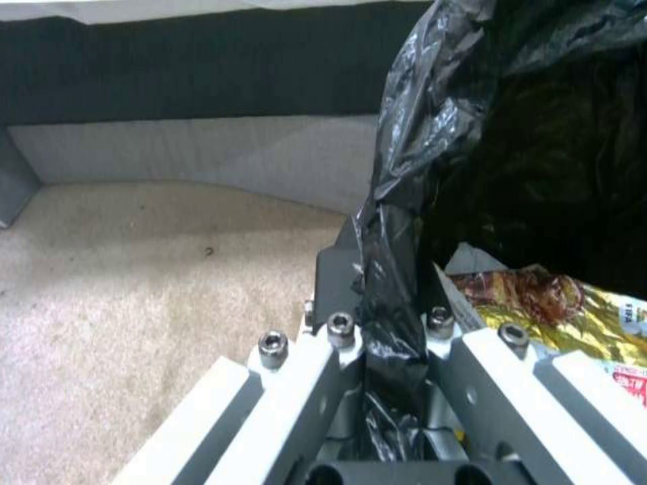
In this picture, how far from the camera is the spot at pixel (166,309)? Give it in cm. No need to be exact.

54

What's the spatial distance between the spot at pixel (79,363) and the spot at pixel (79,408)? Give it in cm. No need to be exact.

6

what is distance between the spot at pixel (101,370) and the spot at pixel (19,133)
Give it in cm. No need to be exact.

46

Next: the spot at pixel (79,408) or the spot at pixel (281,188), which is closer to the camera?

spot at pixel (79,408)

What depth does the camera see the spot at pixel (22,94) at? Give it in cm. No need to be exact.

48

